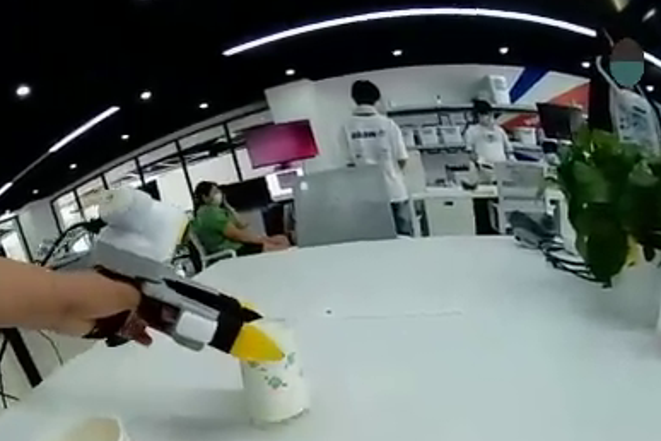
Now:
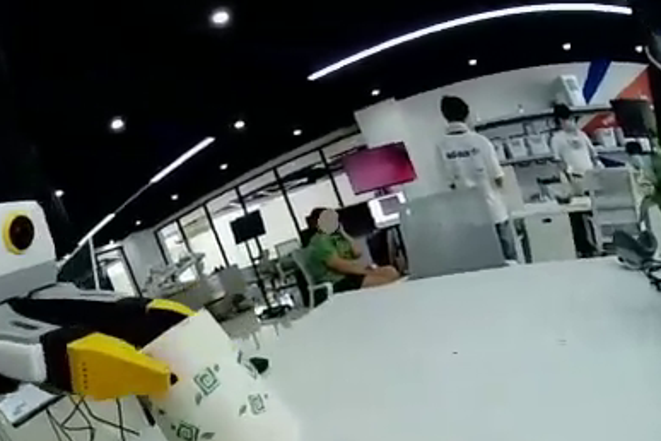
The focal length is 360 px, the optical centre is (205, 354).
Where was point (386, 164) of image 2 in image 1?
[289, 141]
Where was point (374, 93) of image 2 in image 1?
[289, 72]
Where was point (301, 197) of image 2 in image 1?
[200, 169]
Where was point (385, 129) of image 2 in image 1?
[294, 107]
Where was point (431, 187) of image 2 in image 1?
[331, 163]
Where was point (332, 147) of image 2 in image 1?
[237, 122]
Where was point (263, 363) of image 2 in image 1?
hidden
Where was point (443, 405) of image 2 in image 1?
[310, 357]
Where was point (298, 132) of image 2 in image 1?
[204, 105]
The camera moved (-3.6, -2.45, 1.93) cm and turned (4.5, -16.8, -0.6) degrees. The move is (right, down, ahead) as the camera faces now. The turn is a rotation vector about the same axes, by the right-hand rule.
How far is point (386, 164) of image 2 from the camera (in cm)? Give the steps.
Same point in image 1: (289, 141)
Lens distortion: too large to triangulate
Estimated depth ≈ 240.1 cm
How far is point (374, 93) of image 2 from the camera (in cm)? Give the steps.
Same point in image 1: (289, 72)
Lens distortion: too large to triangulate
Estimated depth ≈ 336.7 cm
